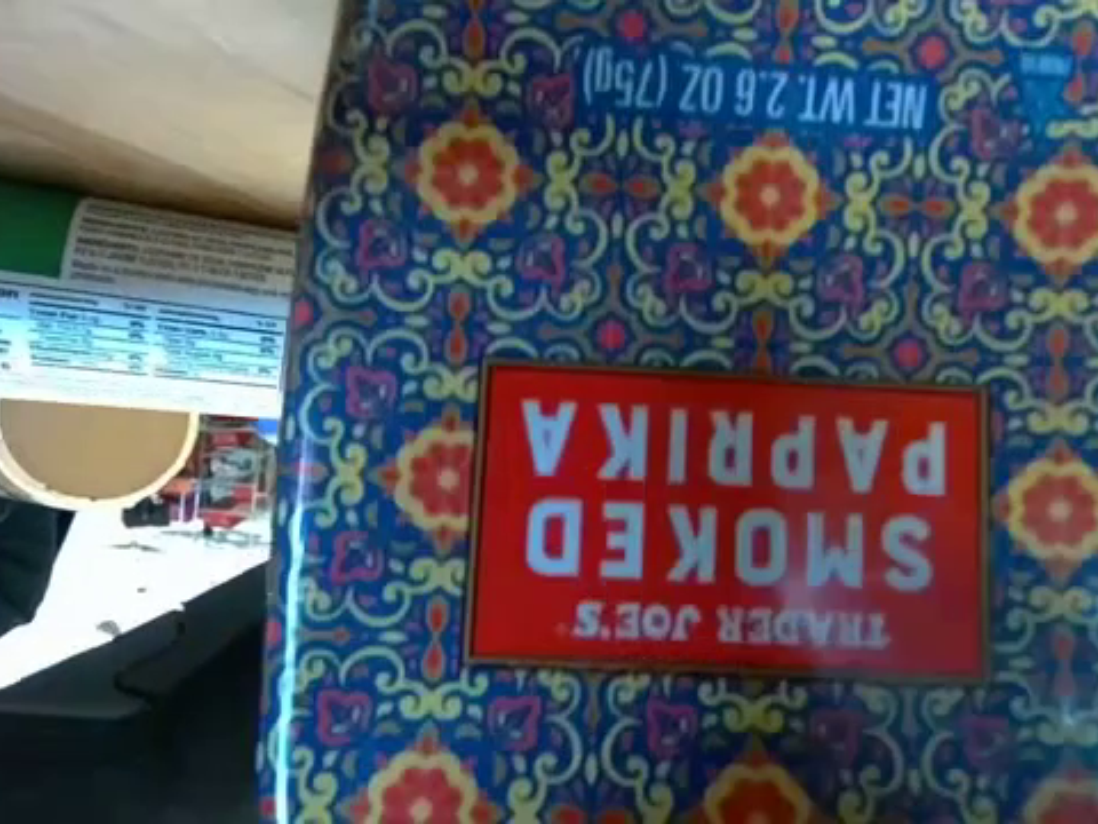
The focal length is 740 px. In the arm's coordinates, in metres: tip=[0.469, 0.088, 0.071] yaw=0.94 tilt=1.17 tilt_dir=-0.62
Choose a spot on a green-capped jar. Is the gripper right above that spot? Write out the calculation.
Green-capped jar: pixel (67, 298)
Going straight down, the gripper lands at: (631, 194)
Error right in the picture ≈ -0.085 m
Error up in the picture ≈ 0.004 m
Picture right, in the arm's axes = (cos(yaw), sin(yaw)) = (cos(0.94), sin(0.94)) = (0.590, 0.808)
Picture up, in the arm's axes = (-sin(yaw), cos(yaw)) = (-0.808, 0.590)
Move = error right × picture right + error up × picture up = -0.085 × (0.590, 0.808) + 0.004 × (-0.808, 0.590) = (-0.053, -0.066) m
New position = tip + move = (0.469, 0.088) + (-0.053, -0.066) = (0.416, 0.022) m
Length of the move = √((-0.053)² + (-0.066)²) = 0.085 m
Lined up (within 0.02 m)? 0.085 ≥ 0.02, so no
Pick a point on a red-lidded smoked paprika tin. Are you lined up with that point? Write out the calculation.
Red-lidded smoked paprika tin: pixel (751, 413)
Going straight down, the gripper lands at: (631, 194)
Error right in the picture ≈ 0.004 m
Error up in the picture ≈ 0.055 m (measured in the arm's xy plane; from this camera angle, the point appears below the landing spot)
Picture right, in the arm's axes = (cos(yaw), sin(yaw)) = (cos(0.94), sin(0.94)) = (0.590, 0.808)
Picture up, in the arm's axes = (-sin(yaw), cos(yaw)) = (-0.808, 0.590)
Move = error right × picture right + error up × picture up = 0.004 × (0.590, 0.808) + 0.055 × (-0.808, 0.590) = (-0.042, 0.036) m
New position = tip + move = (0.469, 0.088) + (-0.042, 0.036) = (0.427, 0.124) m
Length of the move = √((-0.042)² + 0.036²) = 0.055 m
Lined up (within 0.02 m)? 0.055 ≥ 0.02, so no
